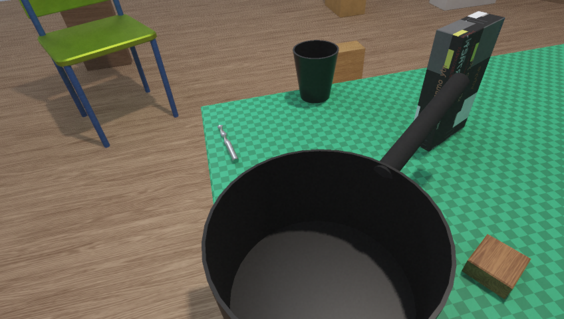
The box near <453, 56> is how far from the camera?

Approx. 41.7 cm

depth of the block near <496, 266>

Approx. 34.1 cm

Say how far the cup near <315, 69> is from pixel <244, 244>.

Approx. 33.8 cm

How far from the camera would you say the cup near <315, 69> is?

Approx. 57.8 cm

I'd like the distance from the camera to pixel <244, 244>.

Approx. 37.5 cm

